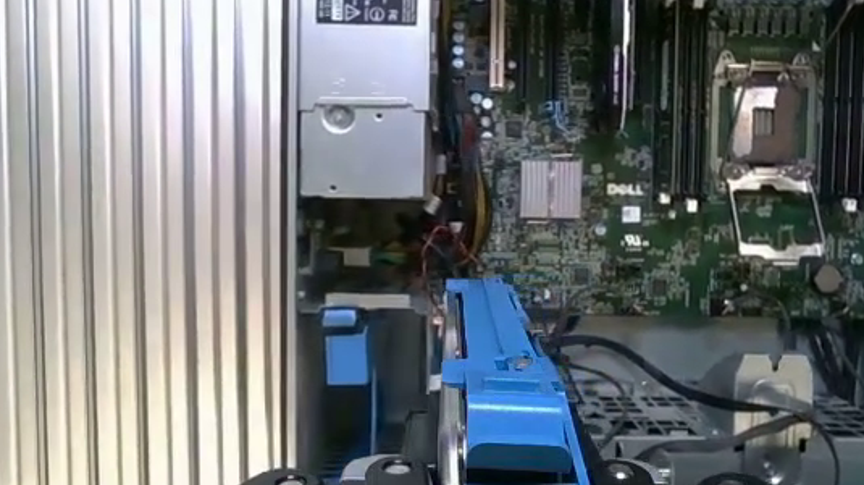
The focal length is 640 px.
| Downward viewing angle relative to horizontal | 87 degrees |
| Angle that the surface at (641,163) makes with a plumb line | 89 degrees |
